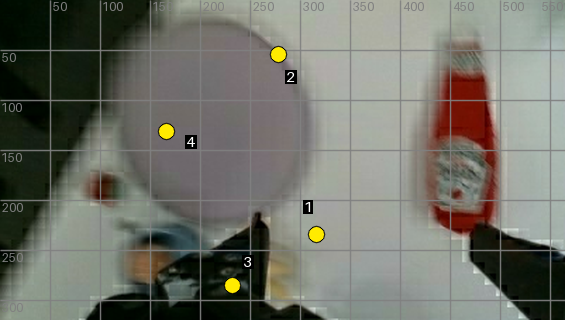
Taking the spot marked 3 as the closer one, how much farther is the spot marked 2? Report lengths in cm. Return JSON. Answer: {"result_cm": 36.6}
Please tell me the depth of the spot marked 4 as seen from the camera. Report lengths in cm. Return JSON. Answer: {"result_cm": 46.7}
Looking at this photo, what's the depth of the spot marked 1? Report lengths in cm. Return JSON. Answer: {"result_cm": 49.6}
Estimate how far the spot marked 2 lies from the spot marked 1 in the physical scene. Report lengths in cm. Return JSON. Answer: {"result_cm": 20.6}
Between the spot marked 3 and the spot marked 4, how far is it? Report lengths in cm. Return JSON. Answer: {"result_cm": 38.3}
